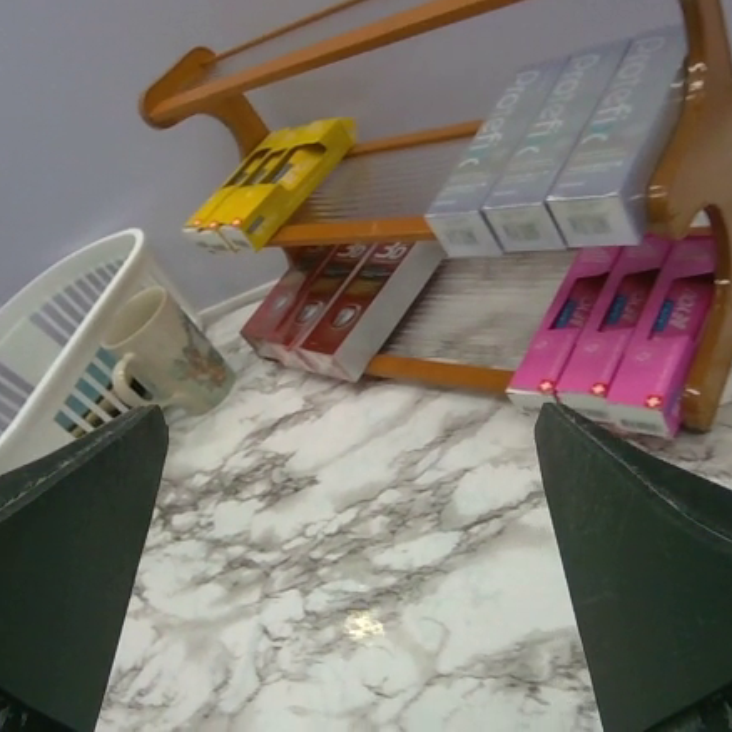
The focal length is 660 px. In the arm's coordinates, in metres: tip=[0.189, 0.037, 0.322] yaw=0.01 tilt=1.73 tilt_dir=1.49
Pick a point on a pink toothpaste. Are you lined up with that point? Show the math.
Pink toothpaste: pixel (649, 381)
Spot straight below the gripper: below the image
Error right in the image: about 0.068 m
Error up in the image: about 0.202 m
Image right, in the arm's axes = (cos(yaw), sin(yaw)) = (cos(0.01), sin(0.01)) = (1.000, 0.010)
Image up, in the arm's axes = (-sin(yaw), cos(yaw)) = (-0.010, 1.000)
Move = error right * image right + error up * image up = 0.068 * (1.000, 0.010) + 0.202 * (-0.010, 1.000) = (0.066, 0.203) m
New position = tip + move = (0.189, 0.037) + (0.066, 0.203) = (0.255, 0.240) m
Distance to move = sqrt(0.066^2 + 0.203^2) = 0.213 m
Lined up (within 0.02 m)? 0.213 >= 0.02, so no
